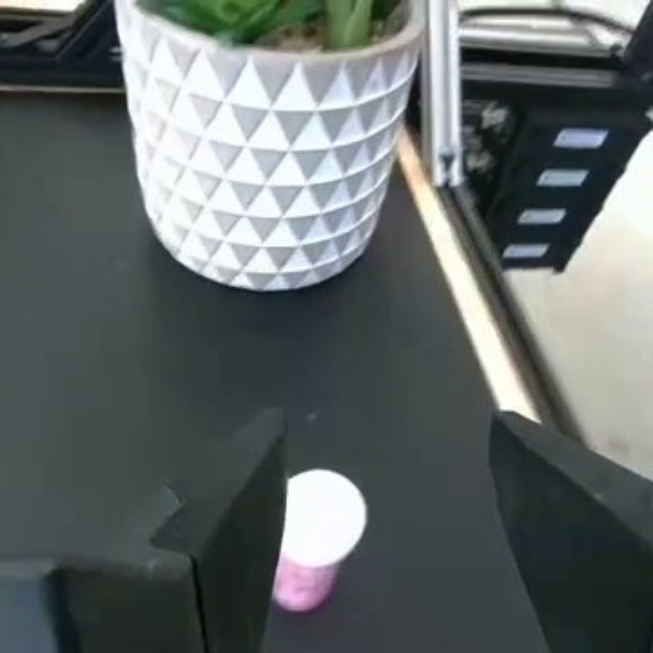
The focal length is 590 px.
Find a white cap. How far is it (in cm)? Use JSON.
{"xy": [323, 497], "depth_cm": 17.3}
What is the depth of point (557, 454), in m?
0.085
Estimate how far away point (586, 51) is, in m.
0.488
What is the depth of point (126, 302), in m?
0.291
